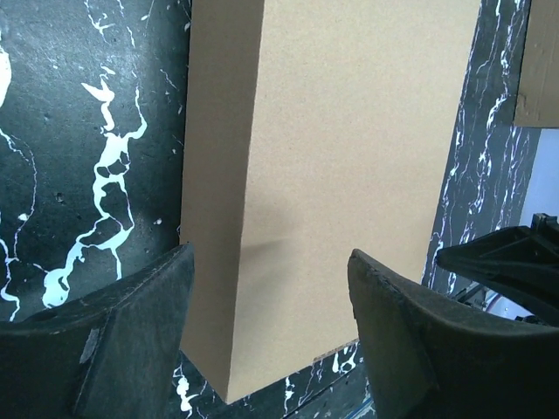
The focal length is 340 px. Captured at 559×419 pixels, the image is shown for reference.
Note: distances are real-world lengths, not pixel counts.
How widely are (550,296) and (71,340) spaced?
0.354 m

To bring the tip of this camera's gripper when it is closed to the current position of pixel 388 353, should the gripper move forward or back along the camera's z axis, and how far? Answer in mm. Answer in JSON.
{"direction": "back", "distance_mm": 55}

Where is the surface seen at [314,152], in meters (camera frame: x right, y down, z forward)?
(0.019, -0.028, 0.161)

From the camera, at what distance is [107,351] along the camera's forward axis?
73 millimetres

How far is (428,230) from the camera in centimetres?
26.0

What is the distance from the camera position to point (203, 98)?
165 millimetres

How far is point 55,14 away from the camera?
137 millimetres

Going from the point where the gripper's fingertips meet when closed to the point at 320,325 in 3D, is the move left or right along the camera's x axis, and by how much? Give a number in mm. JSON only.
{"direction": "right", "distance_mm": 29}

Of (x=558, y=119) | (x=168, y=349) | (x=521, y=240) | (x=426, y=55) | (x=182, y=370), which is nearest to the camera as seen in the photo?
(x=168, y=349)

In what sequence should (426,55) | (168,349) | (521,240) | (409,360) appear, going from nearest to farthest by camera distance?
(409,360) → (168,349) → (426,55) → (521,240)

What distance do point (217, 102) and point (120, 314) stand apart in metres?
0.106

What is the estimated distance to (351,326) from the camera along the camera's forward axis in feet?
0.728

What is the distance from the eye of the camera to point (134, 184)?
174 mm

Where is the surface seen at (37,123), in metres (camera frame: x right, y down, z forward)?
(-0.099, -0.037, 0.142)

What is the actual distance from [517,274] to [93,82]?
0.347 m

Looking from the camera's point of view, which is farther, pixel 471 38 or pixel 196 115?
pixel 471 38

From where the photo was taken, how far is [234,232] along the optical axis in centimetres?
15.1

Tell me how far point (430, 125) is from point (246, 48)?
5.67 inches

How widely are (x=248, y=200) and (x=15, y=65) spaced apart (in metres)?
0.106

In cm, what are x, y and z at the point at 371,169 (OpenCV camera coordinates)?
(5.6, -2.4, 19.4)

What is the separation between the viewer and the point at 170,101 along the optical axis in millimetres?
176

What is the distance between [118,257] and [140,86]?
0.087m

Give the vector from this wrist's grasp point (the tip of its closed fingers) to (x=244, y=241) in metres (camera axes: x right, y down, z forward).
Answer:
(-0.010, -0.006, -0.001)

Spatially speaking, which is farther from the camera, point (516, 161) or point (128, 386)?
point (516, 161)

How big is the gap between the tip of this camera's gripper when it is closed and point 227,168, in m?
0.042

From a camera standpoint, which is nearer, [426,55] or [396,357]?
[396,357]

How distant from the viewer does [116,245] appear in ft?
0.577
